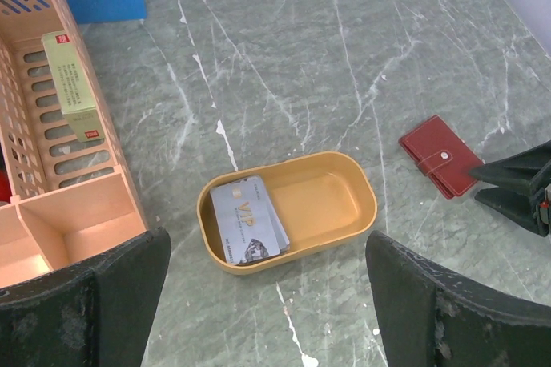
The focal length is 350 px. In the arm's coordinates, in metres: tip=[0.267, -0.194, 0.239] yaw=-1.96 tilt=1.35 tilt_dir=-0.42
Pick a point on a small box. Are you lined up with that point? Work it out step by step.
Small box: pixel (78, 107)
Where the gripper would land if it went straight down: (235, 310)
Offset right in the picture ≈ -0.177 m
Offset up in the picture ≈ 0.180 m
Picture right, in the arm's axes = (cos(yaw), sin(yaw)) = (cos(-1.96), sin(-1.96)) = (-0.379, -0.925)
Picture up, in the arm's axes = (-sin(yaw), cos(yaw)) = (0.925, -0.379)
Move = offset right × picture right + offset up × picture up = -0.177 × (-0.379, -0.925) + 0.180 × (0.925, -0.379) = (0.234, 0.096) m
New position = tip + move = (0.267, -0.194) + (0.234, 0.096) = (0.501, -0.098) m
Length of the move = √(0.234² + 0.096²) = 0.253 m
Lined up (within 0.02 m)? 0.253 ≥ 0.02, so no
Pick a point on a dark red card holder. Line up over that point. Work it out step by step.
Dark red card holder: pixel (443, 156)
Where the gripper would land if it went straight down: (235, 310)
Offset right in the picture ≈ 0.252 m
Offset up in the picture ≈ 0.196 m
Picture right, in the arm's axes = (cos(yaw), sin(yaw)) = (cos(-1.96), sin(-1.96)) = (-0.379, -0.925)
Picture up, in the arm's axes = (-sin(yaw), cos(yaw)) = (0.925, -0.379)
Move = offset right × picture right + offset up × picture up = 0.252 × (-0.379, -0.925) + 0.196 × (0.925, -0.379) = (0.086, -0.307) m
New position = tip + move = (0.267, -0.194) + (0.086, -0.307) = (0.353, -0.501) m
Length of the move = √(0.086² + (-0.307)²) = 0.319 m
Already lined up (within 0.02 m)? 0.319 ≥ 0.02, so no
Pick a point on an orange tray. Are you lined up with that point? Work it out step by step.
Orange tray: pixel (320, 191)
Where the gripper would land if it went straight down: (235, 310)
Offset right in the picture ≈ 0.092 m
Offset up in the picture ≈ 0.139 m
Picture right, in the arm's axes = (cos(yaw), sin(yaw)) = (cos(-1.96), sin(-1.96)) = (-0.379, -0.925)
Picture up, in the arm's axes = (-sin(yaw), cos(yaw)) = (0.925, -0.379)
Move = offset right × picture right + offset up × picture up = 0.092 × (-0.379, -0.925) + 0.139 × (0.925, -0.379) = (0.094, -0.138) m
New position = tip + move = (0.267, -0.194) + (0.094, -0.138) = (0.361, -0.332) m
Length of the move = √(0.094² + (-0.138)²) = 0.167 m
Lined up (within 0.02 m)? 0.167 ≥ 0.02, so no
